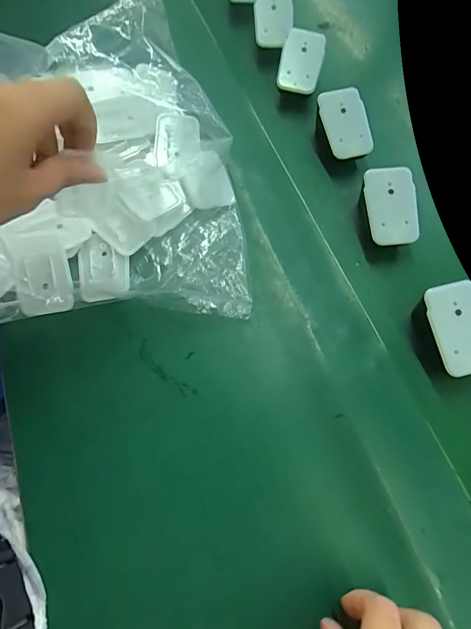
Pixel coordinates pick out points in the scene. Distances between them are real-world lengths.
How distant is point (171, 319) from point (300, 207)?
0.160 m

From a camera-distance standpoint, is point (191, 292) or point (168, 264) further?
point (168, 264)

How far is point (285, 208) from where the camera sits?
0.368m

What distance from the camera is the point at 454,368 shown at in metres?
0.295

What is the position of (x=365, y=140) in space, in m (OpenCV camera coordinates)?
(0.124, -0.166, 0.377)

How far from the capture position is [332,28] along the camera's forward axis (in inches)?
18.49

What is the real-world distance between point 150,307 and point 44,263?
0.101 metres

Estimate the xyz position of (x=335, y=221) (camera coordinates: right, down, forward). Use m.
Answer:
(0.097, -0.089, 0.383)

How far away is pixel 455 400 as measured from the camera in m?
0.308

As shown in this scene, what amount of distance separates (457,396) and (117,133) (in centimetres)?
36.9

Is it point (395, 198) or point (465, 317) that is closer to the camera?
point (465, 317)

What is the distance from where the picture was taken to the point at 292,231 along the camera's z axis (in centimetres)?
36.3

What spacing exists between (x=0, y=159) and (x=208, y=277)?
0.160 m

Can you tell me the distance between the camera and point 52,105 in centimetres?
20.3

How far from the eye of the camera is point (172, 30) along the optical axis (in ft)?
1.924

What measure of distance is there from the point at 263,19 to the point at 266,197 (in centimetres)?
20.7

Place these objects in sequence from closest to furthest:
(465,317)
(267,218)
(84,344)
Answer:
(465,317)
(84,344)
(267,218)

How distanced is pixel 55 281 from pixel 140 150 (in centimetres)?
14.8

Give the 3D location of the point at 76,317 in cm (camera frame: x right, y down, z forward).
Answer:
(-13.4, 0.3, 33.4)

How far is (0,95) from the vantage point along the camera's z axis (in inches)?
7.11

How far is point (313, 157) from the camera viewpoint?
1.335 feet

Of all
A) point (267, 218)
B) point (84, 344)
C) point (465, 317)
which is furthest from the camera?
point (267, 218)

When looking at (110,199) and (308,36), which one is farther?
(308,36)
